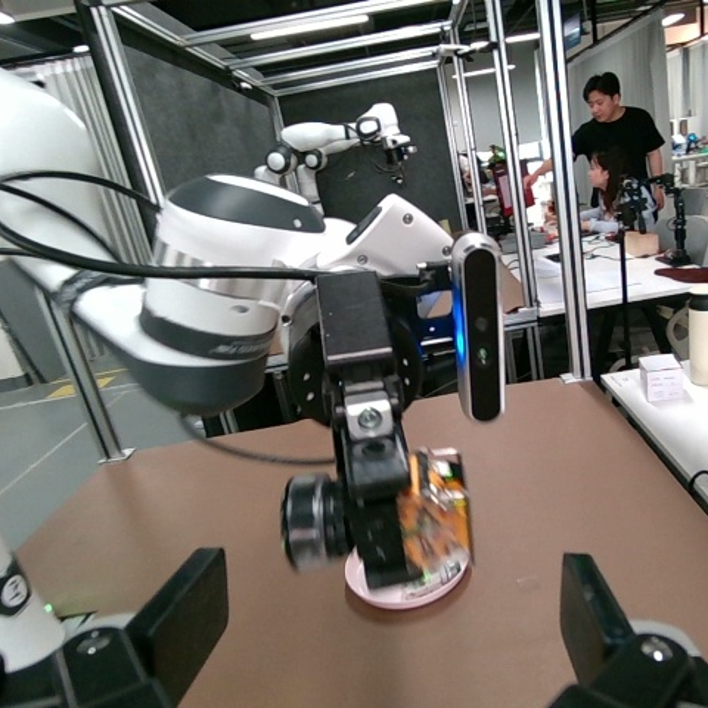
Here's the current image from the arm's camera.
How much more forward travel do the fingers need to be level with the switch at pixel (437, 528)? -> 128 mm
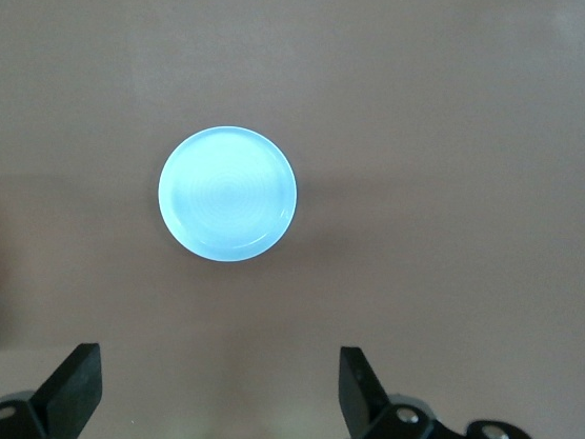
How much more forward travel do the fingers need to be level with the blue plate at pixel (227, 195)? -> 405 mm
